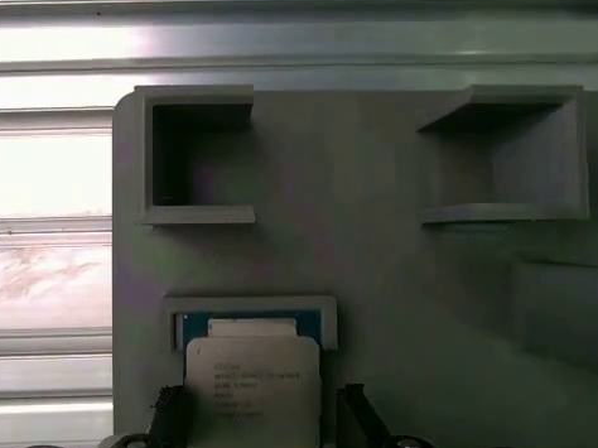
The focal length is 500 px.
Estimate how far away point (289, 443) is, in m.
0.159
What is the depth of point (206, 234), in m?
0.176
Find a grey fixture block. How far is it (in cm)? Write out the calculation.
Position in the image: (506, 147)
Opposite edges: (428, 156), (584, 150)
Apparent size = √((584 - 428)² + (156 - 150)²) = 156 px
Actual size ≈ 4.8 cm
Distance = focal length × actual size / apparent size = 500 × 4.8 / 156 = 15.4 cm
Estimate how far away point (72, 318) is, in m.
0.180
